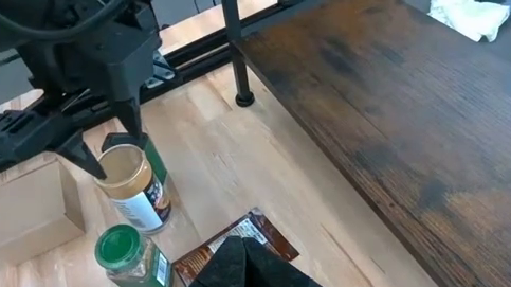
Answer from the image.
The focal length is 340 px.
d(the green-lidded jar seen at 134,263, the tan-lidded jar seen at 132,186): 84 mm
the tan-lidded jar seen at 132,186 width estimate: 52 mm
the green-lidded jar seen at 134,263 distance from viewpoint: 307 mm
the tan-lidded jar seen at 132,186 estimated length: 112 mm
